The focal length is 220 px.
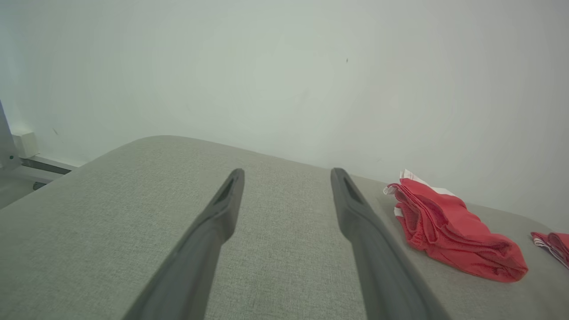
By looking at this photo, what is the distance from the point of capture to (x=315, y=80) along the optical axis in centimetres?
57.8

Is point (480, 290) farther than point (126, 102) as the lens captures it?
No

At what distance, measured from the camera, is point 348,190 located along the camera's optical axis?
0.09m

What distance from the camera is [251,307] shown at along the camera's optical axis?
20.0 centimetres

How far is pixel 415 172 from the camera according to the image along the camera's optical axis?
26.18 inches

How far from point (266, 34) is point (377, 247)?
1.980 feet

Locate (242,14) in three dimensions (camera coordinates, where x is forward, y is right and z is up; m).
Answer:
(0.525, -0.105, 0.382)

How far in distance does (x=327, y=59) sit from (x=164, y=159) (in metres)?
0.46

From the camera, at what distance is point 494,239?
26.5 centimetres

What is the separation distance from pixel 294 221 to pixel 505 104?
2.301 ft

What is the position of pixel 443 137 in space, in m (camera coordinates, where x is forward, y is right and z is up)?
(0.616, 0.464, 0.088)

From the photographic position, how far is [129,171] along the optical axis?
34.2cm

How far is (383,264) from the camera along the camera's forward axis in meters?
0.06

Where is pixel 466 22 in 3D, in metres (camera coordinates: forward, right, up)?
(0.493, 0.442, 0.351)

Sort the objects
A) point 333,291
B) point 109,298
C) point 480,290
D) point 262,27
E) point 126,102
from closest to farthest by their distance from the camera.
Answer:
point 109,298 → point 333,291 → point 480,290 → point 262,27 → point 126,102

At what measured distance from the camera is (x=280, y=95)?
60.0cm

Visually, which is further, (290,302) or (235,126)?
(235,126)

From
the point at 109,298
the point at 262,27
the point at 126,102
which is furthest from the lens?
the point at 126,102

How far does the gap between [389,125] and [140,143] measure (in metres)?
0.64

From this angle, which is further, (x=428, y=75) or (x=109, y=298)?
(x=428, y=75)

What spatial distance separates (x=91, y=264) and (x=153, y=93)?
0.56 metres

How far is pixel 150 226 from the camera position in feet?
0.82

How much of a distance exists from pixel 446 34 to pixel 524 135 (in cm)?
39.6
